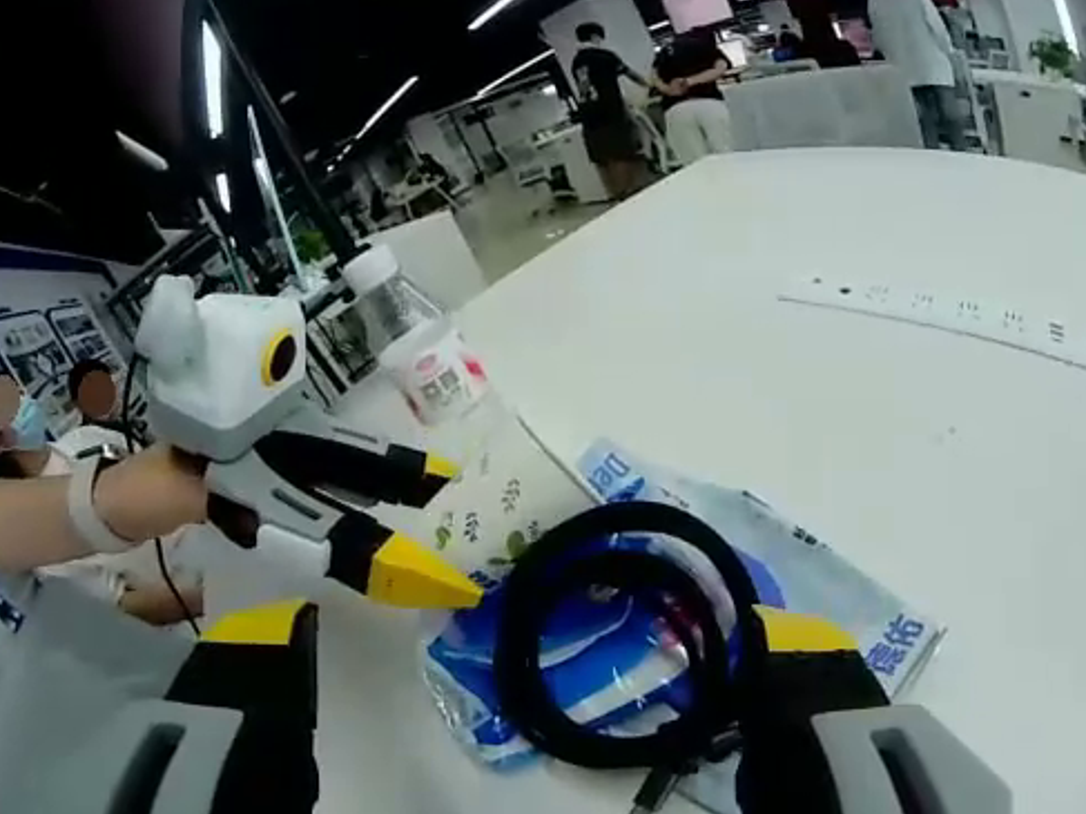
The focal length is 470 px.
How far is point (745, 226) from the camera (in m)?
0.50
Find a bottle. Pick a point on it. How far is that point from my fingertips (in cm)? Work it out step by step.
Where the fingertips would meet: at (562, 599), depth ≈ 12.8 cm
Bottle: at (415, 342), depth ≈ 27.4 cm
Forward = object depth - fingertip depth = 27.4 - 12.8 = 14.6 cm
Right of the fingertips ≈ -7.5 cm
Down from the fingertips ≈ -9.4 cm
Straight-line distance = √(forward² + right² + down²) = √(14.6² + (-7.5)² + (-9.4)²) = 18.9 cm
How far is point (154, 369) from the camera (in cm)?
15.8
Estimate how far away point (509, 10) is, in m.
3.68
